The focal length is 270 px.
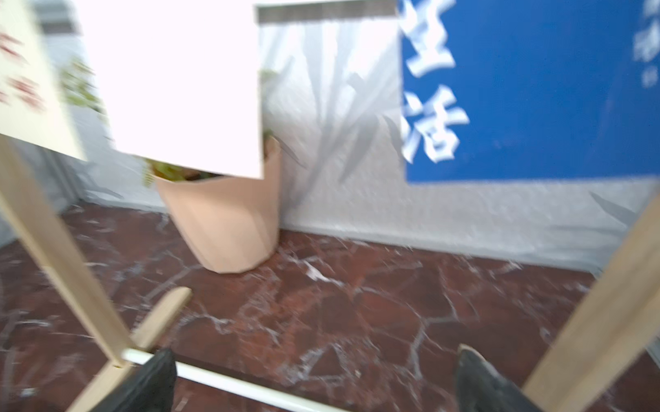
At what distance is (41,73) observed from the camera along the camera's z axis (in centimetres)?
14.1

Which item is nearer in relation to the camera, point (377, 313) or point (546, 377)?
point (546, 377)

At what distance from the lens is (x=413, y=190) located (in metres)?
0.522

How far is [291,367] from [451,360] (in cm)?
20.1

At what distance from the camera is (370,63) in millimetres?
431

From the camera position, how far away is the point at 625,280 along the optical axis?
13.2 centimetres

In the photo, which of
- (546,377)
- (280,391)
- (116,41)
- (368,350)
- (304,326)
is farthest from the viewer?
(304,326)

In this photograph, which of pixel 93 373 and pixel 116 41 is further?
pixel 93 373

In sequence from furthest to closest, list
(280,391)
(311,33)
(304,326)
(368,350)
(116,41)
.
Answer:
(311,33) → (304,326) → (368,350) → (280,391) → (116,41)

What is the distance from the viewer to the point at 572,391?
0.170 meters

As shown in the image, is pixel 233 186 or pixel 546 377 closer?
pixel 546 377

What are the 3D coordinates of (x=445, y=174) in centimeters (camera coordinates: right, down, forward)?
(5.1, -1.3, 12.7)

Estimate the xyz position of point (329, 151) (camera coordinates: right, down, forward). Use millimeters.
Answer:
(-4, -95, 518)

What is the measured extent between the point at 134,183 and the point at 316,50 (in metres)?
0.553

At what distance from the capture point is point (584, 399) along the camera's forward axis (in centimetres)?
17.0

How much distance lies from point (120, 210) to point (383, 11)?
69.5 centimetres

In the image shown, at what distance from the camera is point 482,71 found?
10.7 centimetres

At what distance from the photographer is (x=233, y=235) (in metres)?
0.416

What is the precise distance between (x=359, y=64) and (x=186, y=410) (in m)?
0.495

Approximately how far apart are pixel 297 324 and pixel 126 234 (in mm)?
442

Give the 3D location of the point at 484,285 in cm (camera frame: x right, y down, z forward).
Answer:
(24.2, 11.8, 45.2)

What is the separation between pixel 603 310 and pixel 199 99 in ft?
0.721

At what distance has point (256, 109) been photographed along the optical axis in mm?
128
